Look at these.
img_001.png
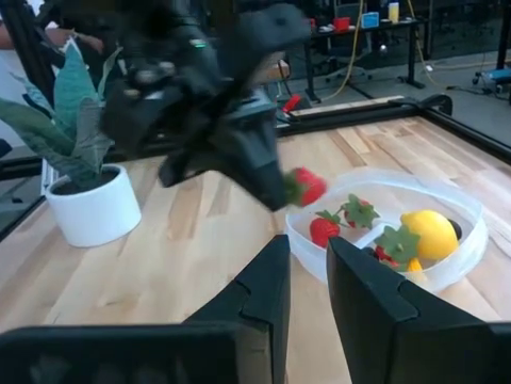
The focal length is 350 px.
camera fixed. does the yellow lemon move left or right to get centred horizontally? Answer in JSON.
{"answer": "left"}
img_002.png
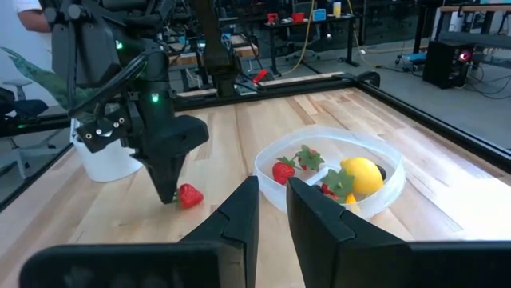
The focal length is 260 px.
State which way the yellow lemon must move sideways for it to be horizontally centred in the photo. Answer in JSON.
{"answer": "left"}
